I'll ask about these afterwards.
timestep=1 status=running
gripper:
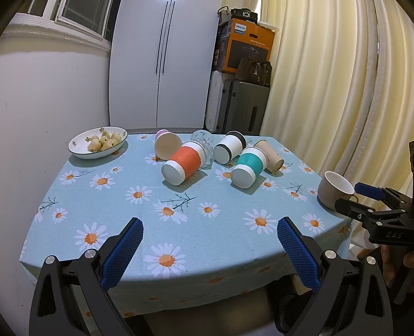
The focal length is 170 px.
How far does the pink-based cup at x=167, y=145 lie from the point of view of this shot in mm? 424 mm
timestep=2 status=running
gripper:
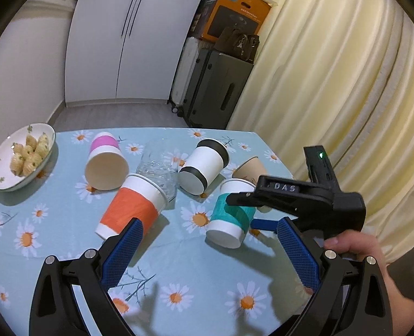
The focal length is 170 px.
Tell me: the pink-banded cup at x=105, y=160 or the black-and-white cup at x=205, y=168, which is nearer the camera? the pink-banded cup
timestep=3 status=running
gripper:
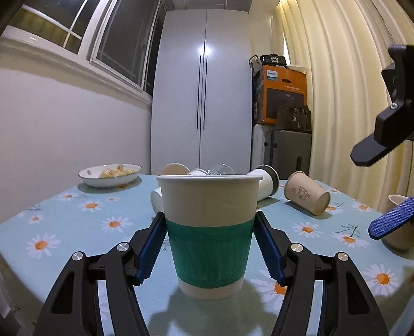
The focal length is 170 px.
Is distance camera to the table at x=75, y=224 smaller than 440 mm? yes
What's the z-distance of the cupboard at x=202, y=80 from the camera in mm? 1511 mm
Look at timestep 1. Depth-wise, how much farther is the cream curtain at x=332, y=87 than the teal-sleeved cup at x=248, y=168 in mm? 374 mm
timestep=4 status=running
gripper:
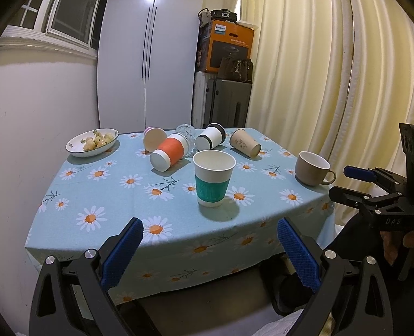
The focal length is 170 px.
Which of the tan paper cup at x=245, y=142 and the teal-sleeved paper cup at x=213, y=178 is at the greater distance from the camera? the tan paper cup
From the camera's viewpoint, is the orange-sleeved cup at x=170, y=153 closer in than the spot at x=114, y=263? no
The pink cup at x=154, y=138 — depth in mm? 467 mm
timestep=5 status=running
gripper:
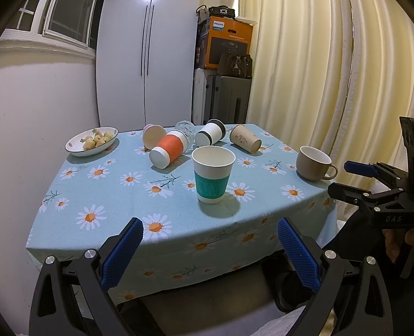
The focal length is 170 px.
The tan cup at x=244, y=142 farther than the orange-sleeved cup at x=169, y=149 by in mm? 110 mm
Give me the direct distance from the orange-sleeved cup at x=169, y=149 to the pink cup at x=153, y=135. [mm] 114 mm
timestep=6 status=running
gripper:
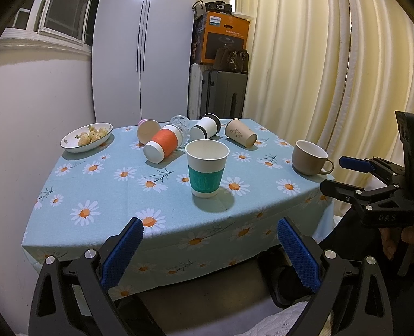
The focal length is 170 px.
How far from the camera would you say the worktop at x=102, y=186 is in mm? 309 mm
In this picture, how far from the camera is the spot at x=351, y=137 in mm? 638 mm
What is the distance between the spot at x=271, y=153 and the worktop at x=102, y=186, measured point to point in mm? 471 mm
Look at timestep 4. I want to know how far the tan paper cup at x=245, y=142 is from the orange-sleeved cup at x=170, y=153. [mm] 235 mm
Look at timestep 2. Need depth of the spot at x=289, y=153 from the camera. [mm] 971 mm
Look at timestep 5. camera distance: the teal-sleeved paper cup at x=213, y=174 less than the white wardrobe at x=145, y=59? yes
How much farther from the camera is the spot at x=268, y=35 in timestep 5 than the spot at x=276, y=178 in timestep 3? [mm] 639 mm
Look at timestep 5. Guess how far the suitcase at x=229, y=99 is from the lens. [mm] 1300 mm
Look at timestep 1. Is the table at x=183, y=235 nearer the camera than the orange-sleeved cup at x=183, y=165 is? yes
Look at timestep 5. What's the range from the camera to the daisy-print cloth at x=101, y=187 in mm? 323 mm
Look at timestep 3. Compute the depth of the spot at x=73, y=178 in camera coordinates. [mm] 626 mm
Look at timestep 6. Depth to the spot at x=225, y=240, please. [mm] 310 mm
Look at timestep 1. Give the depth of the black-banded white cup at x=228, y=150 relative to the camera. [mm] 435 mm
